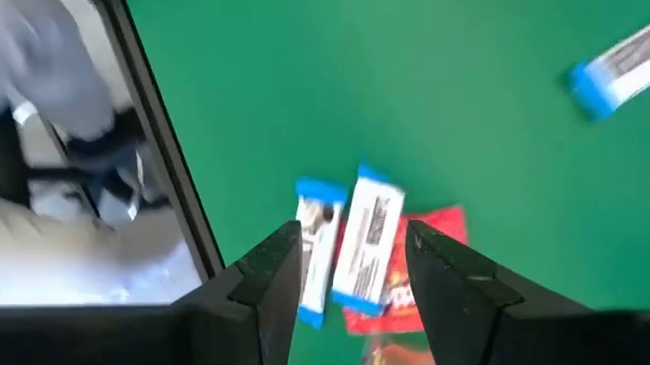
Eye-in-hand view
Checking: how far is the shiny red packet at 396,312 from my camera right now in inches? Format: JSON
Answer:
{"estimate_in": 8.7}
Along the viewing direction, how far away is point 51,337 in inches? Format: JSON
Answer:
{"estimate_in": 1.4}
Work out how far point 522,9 is from the camera's viewpoint. [inches] Format: JSON
Answer:
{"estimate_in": 8.0}
Answer this for the image: point 606,117 closer to the camera than point 157,148? Format: JSON
Answer:
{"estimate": true}
Quick check: how far is point 522,9 from the shiny red packet at 396,312 in inches? Format: JSON
Answer:
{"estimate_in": 7.8}
From the camera, how far is point 358,43 in inches? Format: JSON
Answer:
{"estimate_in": 8.7}
Estimate the camera's range to point 609,142. [inches] Format: JSON
Answer:
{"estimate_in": 7.9}
Give the depth of point 215,142 relative to the camera. [inches] Format: JSON
Answer:
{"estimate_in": 9.5}
